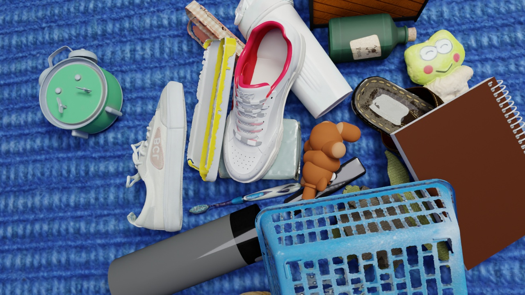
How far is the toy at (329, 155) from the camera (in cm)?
57.0
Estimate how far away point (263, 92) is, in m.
0.471
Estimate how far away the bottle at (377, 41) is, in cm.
59.0
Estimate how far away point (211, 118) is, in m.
0.554
